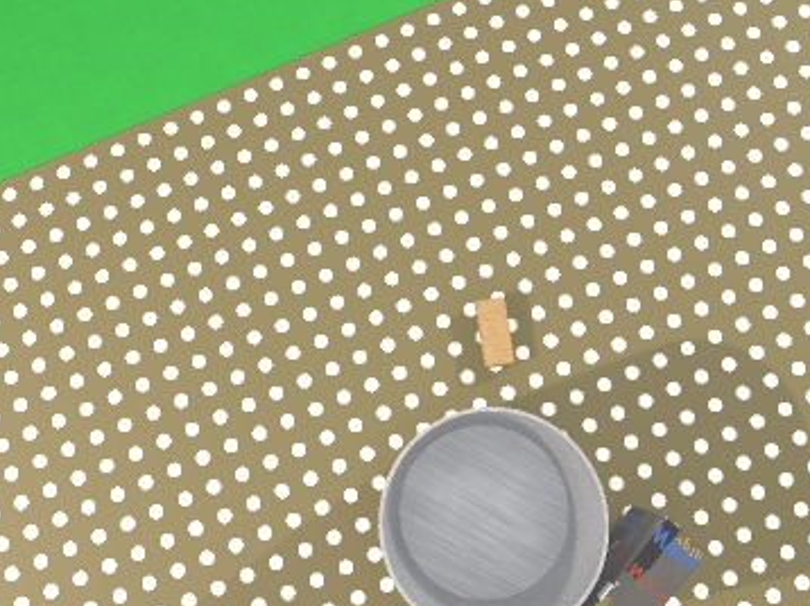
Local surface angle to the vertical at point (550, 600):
4°
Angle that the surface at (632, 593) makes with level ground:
0°
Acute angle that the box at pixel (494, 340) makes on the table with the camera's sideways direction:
82°
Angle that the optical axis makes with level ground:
81°
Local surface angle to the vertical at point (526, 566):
90°
